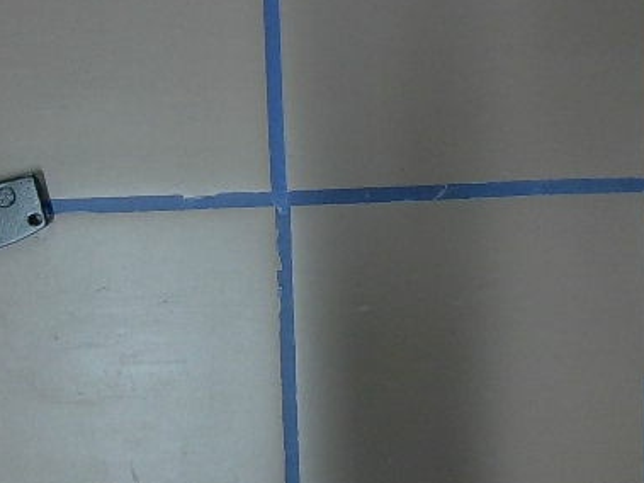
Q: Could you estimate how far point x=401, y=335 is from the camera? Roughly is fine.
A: approx. 21 in
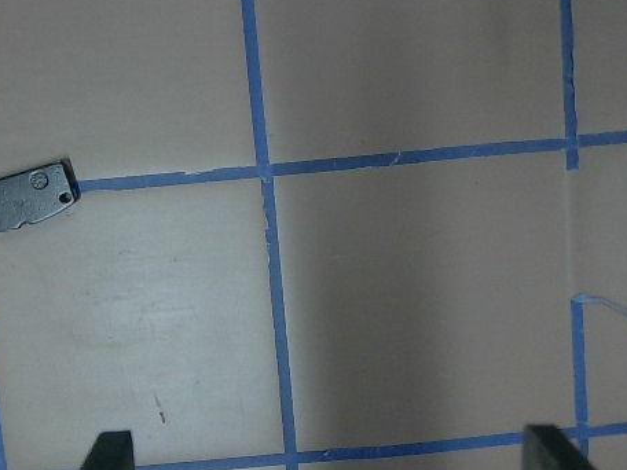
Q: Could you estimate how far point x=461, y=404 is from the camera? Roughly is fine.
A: approx. 21 in
